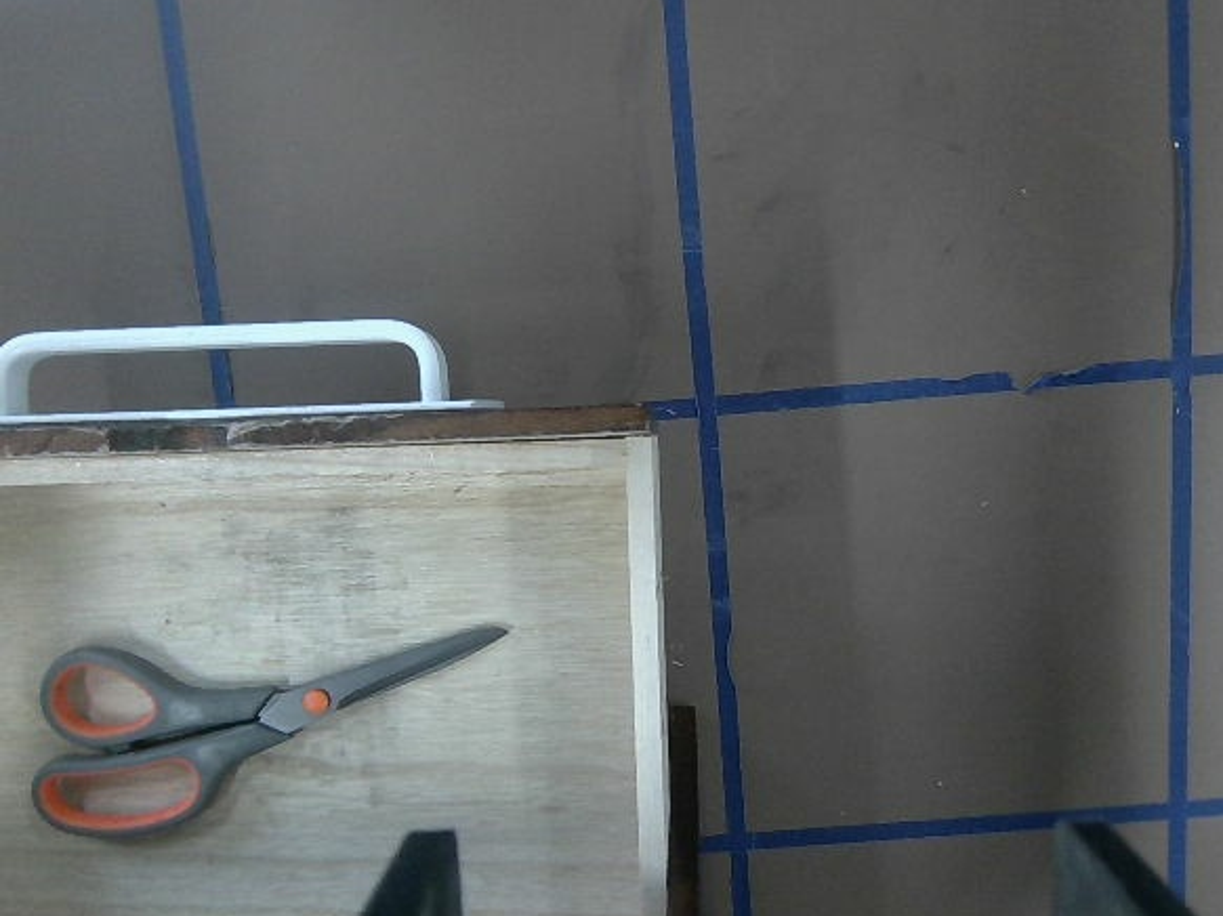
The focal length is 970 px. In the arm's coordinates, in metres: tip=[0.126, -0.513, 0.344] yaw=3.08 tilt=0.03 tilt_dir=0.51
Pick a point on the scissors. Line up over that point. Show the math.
Scissors: pixel (183, 738)
Going straight down, the gripper lands at: (721, 523)
Offset right in the image ≈ -0.218 m
Offset up in the image ≈ -0.064 m
Image right, in the arm's axes = (cos(yaw), sin(yaw)) = (cos(3.08), sin(3.08)) = (-0.998, 0.062)
Image up, in the arm's axes = (-sin(yaw), cos(yaw)) = (-0.062, -0.998)
Move = offset right × image right + offset up × image up = -0.218 × (-0.998, 0.062) + (-0.064) × (-0.062, -0.998) = (0.222, 0.050) m
Goal = tip + move = (0.126, -0.513) + (0.222, 0.050) = (0.348, -0.463) m
Distance to move = √(0.222² + 0.050²) = 0.228 m
Lined up before the move (within 0.02 m)? 0.228 ≥ 0.02, so no
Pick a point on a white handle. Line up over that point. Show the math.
White handle: pixel (22, 351)
Going straight down, the gripper lands at: (721, 523)
Offset right in the image ≈ -0.258 m
Offset up in the image ≈ 0.091 m
Image right, in the arm's axes = (cos(yaw), sin(yaw)) = (cos(3.08), sin(3.08)) = (-0.998, 0.062)
Image up, in the arm's axes = (-sin(yaw), cos(yaw)) = (-0.062, -0.998)
Move = offset right × image right + offset up × image up = -0.258 × (-0.998, 0.062) + 0.091 × (-0.062, -0.998) = (0.252, -0.107) m
Goal = tip + move = (0.126, -0.513) + (0.252, -0.107) = (0.378, -0.620) m
Distance to move = √(0.252² + (-0.107)²) = 0.274 m
Lined up before the move (within 0.02 m)? 0.274 ≥ 0.02, so no
